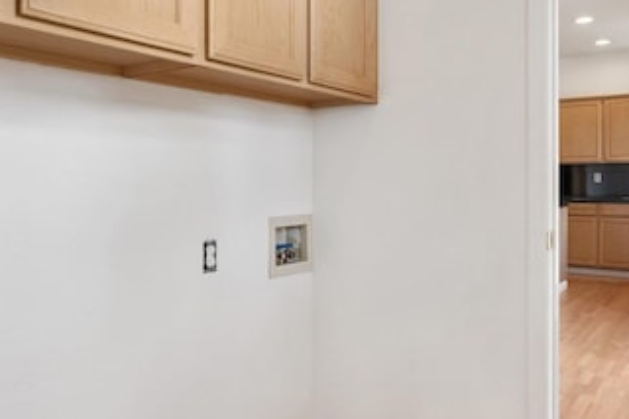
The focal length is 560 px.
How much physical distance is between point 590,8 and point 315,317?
4379 mm

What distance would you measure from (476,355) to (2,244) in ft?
4.98

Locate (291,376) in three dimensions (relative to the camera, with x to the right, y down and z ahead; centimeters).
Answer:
(-9, 68, 228)

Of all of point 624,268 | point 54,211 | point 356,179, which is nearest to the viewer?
point 54,211

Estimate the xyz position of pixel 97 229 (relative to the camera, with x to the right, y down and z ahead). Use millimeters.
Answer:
(-605, 53, 1573)

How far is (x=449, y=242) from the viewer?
201cm

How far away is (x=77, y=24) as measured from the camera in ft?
3.94

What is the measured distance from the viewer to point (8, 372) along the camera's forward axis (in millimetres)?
1387

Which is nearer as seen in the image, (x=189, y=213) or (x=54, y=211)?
(x=54, y=211)

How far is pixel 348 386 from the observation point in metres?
2.28

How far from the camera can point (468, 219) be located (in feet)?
6.44

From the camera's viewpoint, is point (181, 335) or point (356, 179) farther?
point (356, 179)

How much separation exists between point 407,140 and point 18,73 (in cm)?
130

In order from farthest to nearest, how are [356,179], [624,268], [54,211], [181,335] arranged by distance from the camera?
[624,268] > [356,179] > [181,335] > [54,211]

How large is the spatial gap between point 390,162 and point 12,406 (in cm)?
144

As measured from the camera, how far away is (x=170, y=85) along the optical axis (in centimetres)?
177

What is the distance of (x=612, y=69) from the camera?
685 centimetres

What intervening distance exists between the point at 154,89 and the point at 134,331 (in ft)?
2.41

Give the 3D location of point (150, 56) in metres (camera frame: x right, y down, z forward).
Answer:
(-0.41, -0.39, 1.40)

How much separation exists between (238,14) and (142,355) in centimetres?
104

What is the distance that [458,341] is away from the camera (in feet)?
6.58

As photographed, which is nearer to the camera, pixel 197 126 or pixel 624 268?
pixel 197 126

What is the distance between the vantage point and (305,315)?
7.71ft
